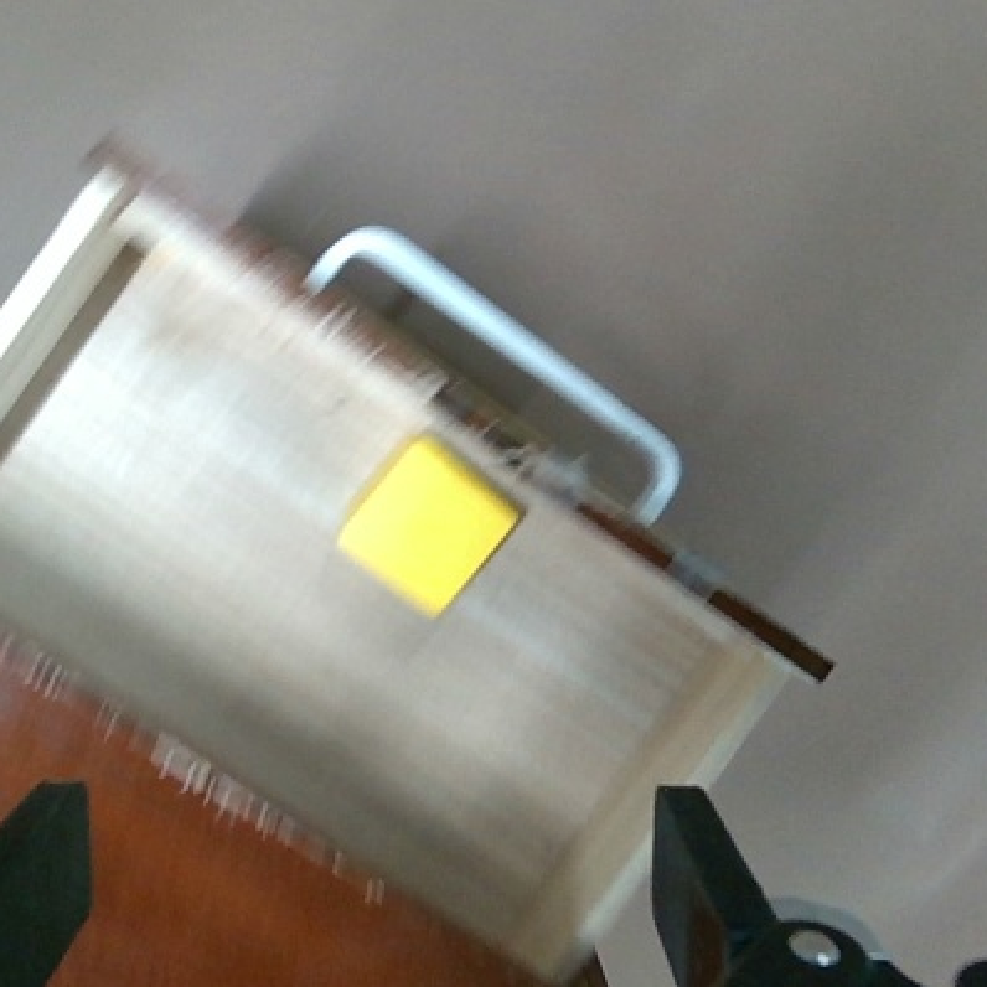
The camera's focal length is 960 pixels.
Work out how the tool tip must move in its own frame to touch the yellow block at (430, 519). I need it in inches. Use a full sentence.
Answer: My fingers reach the yellow block at (430, 519) once I move 0.3 inches to the right, 0.5 inches up and 8.5 inches forward.
